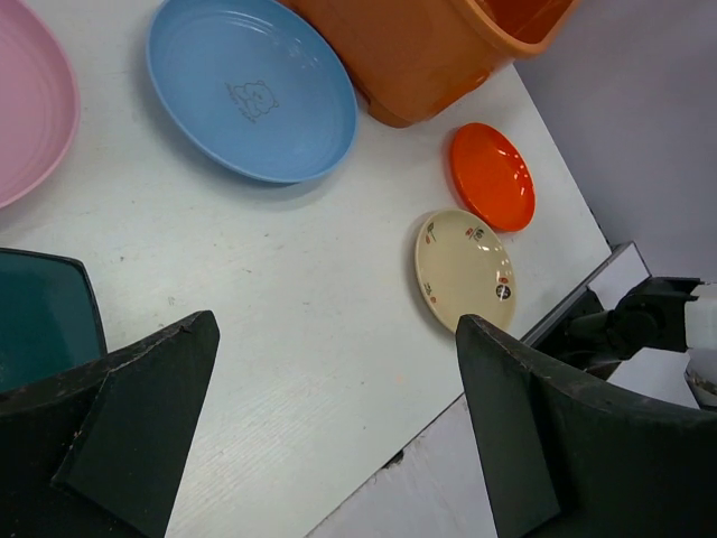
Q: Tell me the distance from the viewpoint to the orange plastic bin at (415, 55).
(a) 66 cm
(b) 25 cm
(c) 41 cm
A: (c)
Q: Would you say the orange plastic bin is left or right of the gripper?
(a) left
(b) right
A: (b)
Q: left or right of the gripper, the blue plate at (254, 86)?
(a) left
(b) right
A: (a)
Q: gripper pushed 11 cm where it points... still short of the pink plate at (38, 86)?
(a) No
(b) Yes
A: (b)
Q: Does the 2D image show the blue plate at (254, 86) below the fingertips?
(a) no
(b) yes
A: (a)
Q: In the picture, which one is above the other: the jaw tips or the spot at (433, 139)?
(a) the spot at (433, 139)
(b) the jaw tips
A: (a)
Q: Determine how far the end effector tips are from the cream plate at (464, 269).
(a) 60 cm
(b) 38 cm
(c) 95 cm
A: (b)
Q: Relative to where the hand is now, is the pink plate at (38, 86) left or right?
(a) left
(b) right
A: (a)
